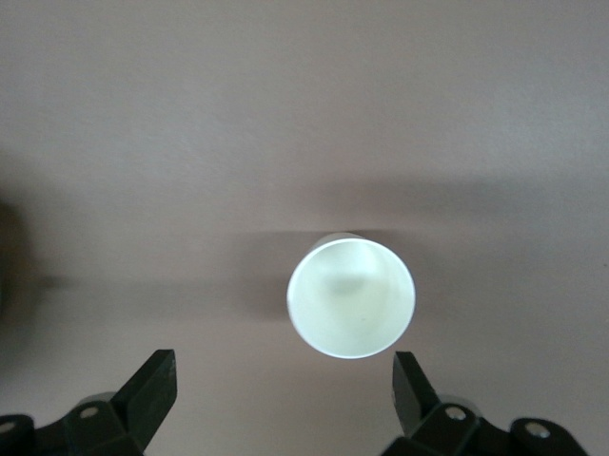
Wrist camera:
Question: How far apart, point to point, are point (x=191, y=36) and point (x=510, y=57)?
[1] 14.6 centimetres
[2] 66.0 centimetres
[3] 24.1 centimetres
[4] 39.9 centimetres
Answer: [3] 24.1 centimetres

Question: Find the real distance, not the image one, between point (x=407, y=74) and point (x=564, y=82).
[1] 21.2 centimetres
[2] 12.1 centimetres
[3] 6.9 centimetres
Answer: [2] 12.1 centimetres

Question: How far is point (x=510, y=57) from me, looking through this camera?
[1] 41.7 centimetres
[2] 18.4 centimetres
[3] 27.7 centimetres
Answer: [3] 27.7 centimetres

